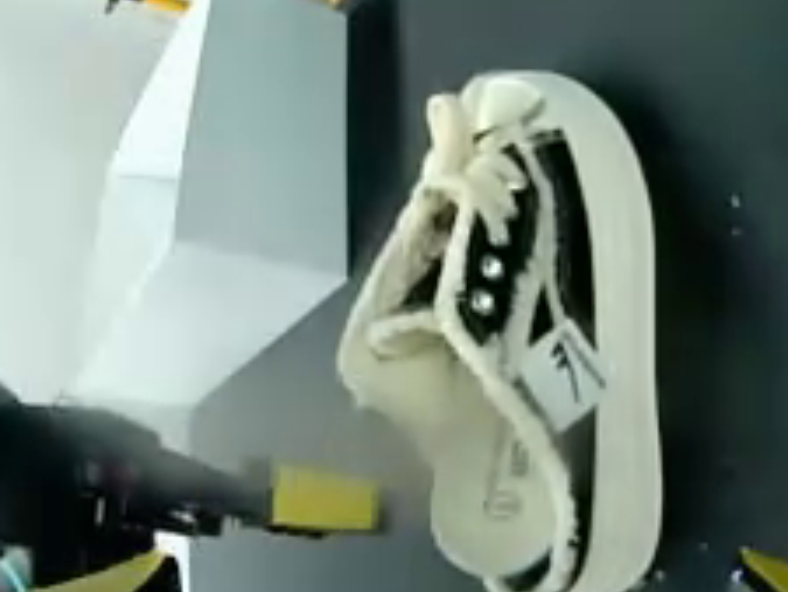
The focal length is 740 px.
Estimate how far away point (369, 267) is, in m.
0.540
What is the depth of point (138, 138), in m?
0.773
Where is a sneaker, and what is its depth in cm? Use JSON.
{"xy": [499, 338], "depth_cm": 28.6}
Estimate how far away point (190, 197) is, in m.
0.498
